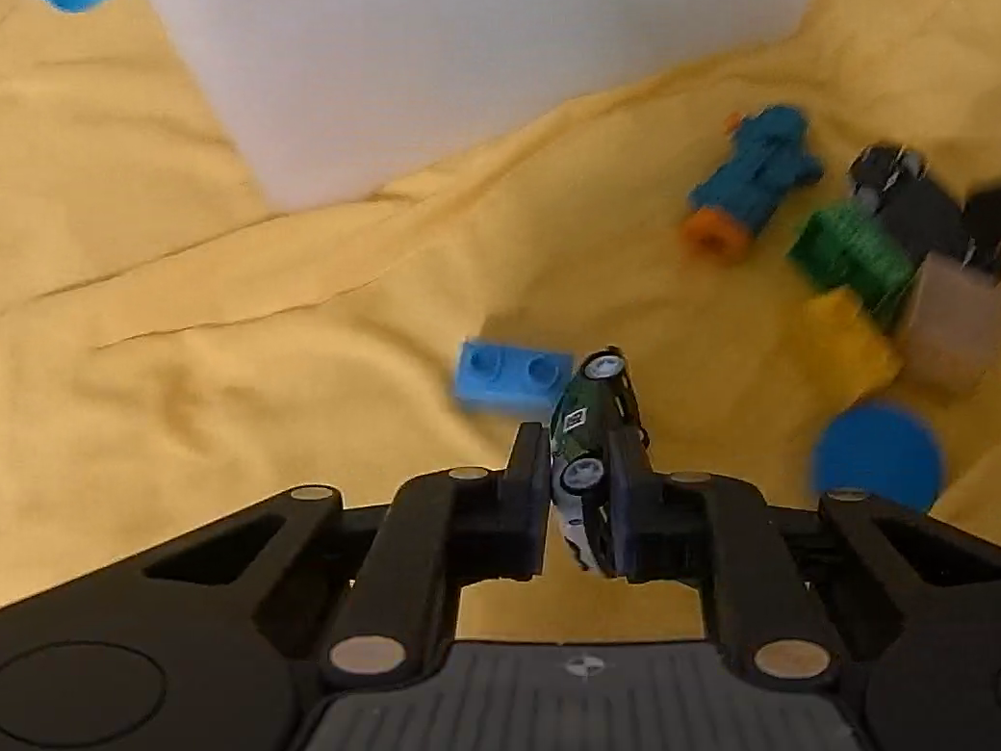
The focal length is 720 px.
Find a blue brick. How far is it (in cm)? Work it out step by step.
Location: (512, 375)
Endpoints: (505, 414), (518, 346)
Size in pixels = √((518 - 505)² + (414 - 346)²) = 69 px
Real size ≈ 2.0 cm
Depth = focal length × real size / size in pixels = 720 × 2.0 / 69 = 20.9 cm
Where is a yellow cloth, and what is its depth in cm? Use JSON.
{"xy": [146, 368], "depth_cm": 20.8}
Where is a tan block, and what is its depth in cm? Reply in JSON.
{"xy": [955, 329], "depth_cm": 18.7}
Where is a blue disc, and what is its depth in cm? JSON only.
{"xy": [878, 459], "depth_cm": 18.6}
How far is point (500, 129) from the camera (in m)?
0.254
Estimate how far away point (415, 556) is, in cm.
7.9
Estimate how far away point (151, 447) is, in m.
0.193
